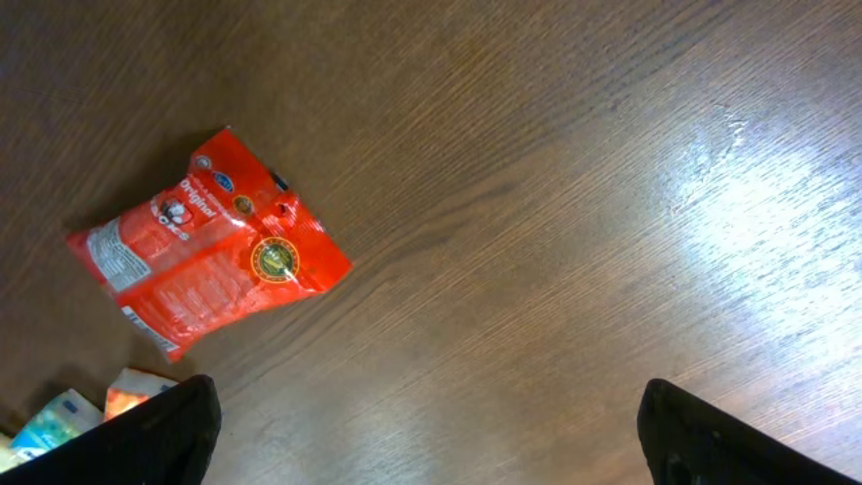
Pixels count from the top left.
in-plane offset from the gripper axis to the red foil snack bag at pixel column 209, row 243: left: 127 mm, then down: 35 mm
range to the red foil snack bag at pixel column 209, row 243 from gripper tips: 205 mm
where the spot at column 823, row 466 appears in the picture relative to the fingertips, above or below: below
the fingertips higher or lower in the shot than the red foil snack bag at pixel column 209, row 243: lower
